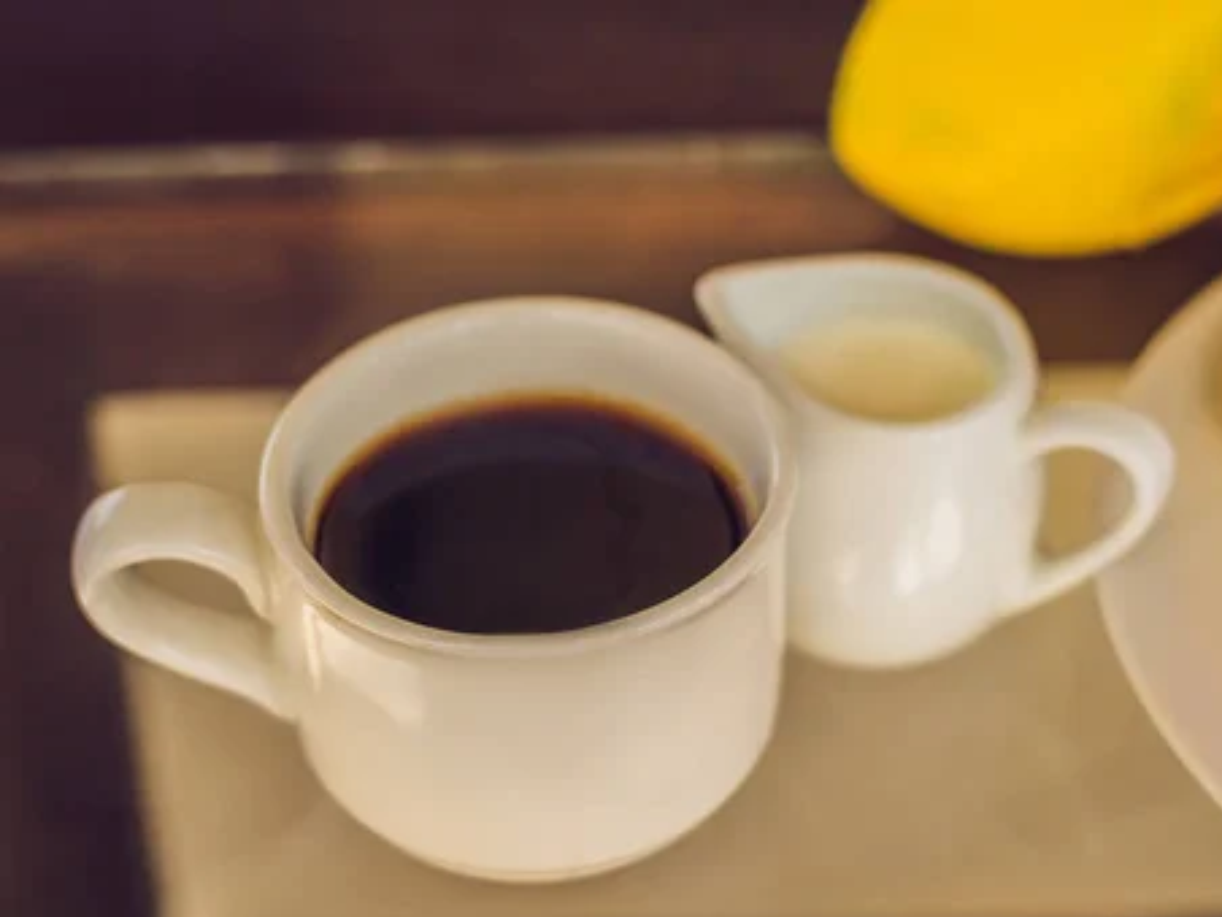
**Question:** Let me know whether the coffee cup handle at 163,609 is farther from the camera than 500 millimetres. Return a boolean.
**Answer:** False

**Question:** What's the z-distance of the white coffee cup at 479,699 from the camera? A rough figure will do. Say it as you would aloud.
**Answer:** Three hundred seventy-four millimetres.

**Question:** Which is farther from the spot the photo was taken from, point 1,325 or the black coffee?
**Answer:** Point 1,325.

